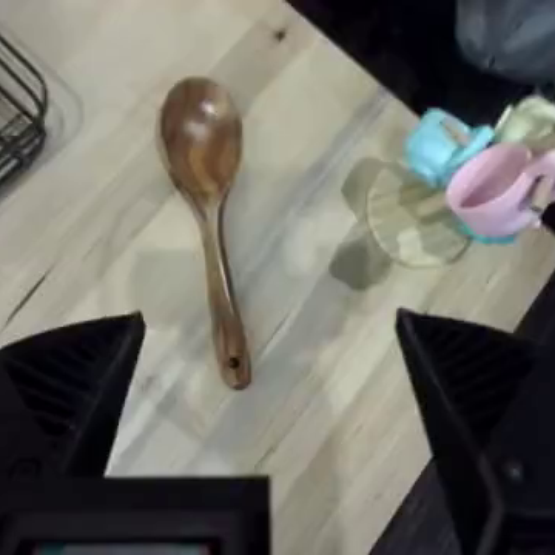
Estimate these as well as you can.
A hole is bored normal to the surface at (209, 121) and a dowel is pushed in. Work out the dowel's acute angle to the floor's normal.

10 degrees

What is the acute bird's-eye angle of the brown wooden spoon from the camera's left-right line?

86 degrees

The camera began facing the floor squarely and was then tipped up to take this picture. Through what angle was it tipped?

14 degrees

